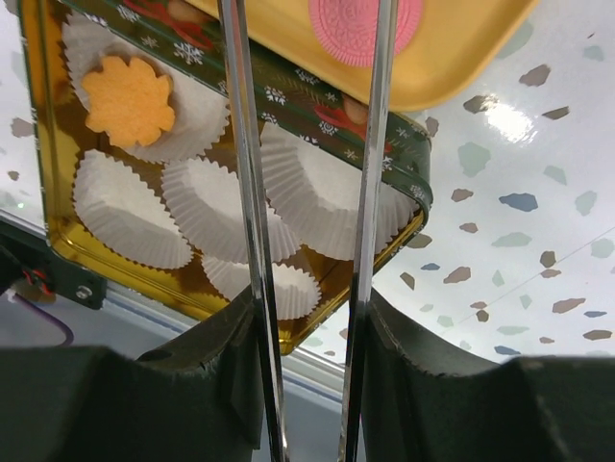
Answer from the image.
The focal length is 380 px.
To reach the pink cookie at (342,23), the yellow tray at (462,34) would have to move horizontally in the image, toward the left.
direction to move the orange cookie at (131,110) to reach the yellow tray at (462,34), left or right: right
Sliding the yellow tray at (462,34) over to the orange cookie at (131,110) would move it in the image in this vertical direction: down.
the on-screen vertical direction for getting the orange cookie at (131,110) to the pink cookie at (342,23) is up
